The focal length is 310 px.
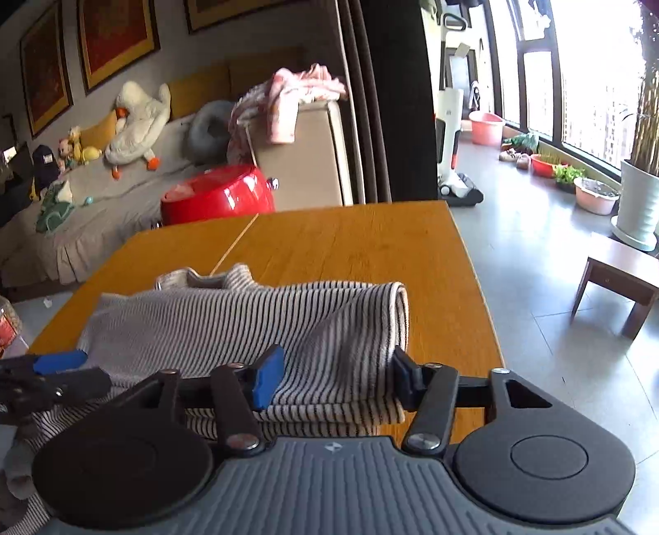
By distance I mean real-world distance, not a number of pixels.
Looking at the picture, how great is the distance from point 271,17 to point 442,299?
5.500 ft

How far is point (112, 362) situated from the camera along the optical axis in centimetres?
19.3

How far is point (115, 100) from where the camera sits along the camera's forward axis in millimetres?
1366

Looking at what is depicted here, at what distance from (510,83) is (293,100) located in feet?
11.09

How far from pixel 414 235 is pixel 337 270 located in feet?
0.32

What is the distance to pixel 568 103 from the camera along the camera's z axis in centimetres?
170.6

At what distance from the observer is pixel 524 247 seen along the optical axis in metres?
1.21

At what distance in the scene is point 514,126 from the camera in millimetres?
2724

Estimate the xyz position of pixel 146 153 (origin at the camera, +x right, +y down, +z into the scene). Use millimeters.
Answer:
(-1005, -681, 1342)

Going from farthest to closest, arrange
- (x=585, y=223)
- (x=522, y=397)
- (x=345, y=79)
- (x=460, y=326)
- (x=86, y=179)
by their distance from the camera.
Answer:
(x=86, y=179), (x=585, y=223), (x=345, y=79), (x=460, y=326), (x=522, y=397)

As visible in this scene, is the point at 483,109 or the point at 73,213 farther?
the point at 483,109

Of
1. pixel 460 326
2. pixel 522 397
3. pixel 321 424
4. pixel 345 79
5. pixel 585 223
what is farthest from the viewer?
pixel 585 223

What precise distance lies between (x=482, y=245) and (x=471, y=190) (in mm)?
461

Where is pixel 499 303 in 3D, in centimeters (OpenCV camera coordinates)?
(58.3, 8.3, 96.3)

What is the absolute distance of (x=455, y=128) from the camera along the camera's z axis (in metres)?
1.43

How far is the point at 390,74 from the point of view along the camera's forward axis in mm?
1014

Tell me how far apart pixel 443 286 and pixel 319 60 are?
1.50 m

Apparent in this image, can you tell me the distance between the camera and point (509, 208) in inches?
60.59

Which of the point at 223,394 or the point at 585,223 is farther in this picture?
the point at 585,223

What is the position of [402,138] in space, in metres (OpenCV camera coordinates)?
(0.291, -0.594, 1.174)

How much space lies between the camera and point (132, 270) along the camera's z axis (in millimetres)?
372

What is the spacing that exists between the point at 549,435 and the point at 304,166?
0.82 metres

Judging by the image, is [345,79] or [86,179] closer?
[345,79]
